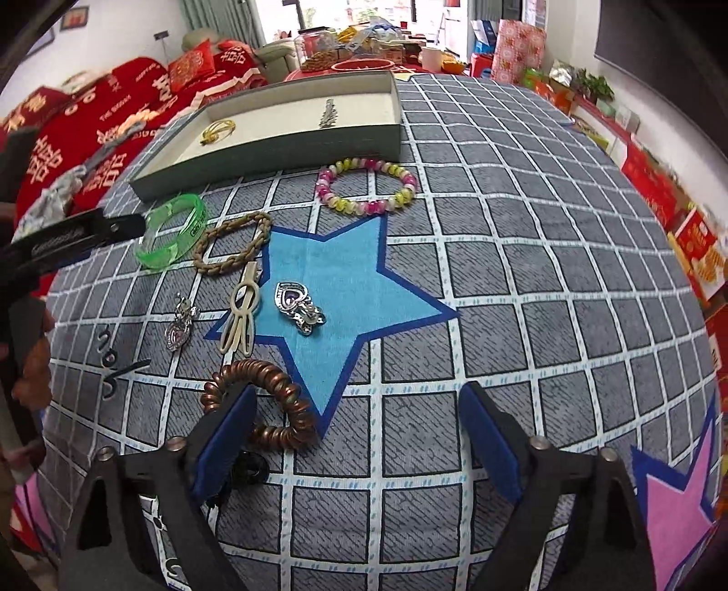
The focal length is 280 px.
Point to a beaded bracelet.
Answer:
[369, 184]

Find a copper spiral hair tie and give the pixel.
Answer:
(273, 409)

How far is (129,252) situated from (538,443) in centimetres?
32.0

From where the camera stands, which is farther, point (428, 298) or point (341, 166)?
point (341, 166)

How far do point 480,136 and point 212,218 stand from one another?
0.873 ft

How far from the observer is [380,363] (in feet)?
0.42

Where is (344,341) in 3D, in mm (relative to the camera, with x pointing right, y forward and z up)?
(-6, 137, -15)

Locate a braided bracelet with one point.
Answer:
[232, 243]

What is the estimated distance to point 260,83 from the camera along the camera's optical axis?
63.67 inches

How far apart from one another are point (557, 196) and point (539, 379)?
0.538 ft

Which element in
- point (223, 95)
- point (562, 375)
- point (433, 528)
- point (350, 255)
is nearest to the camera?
point (433, 528)

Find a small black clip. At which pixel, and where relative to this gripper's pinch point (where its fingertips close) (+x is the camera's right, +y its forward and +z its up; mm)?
[248,468], offset (-50, -24, -35)

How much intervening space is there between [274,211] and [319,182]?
0.04 m

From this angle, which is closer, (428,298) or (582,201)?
(428,298)

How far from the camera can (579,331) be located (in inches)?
4.86

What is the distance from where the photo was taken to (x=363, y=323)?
14.1 centimetres

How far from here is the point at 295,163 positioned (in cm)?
21.0

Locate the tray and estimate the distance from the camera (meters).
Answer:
[273,141], 0.188 meters

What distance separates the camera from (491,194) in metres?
0.18

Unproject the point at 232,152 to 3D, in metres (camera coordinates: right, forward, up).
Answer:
(-0.105, 0.194, 0.135)

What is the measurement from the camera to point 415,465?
4.13 inches

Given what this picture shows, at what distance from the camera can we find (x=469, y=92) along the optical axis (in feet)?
0.99

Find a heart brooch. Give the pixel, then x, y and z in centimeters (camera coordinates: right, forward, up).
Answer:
(298, 307), at (-2.9, 13.9, 0.2)
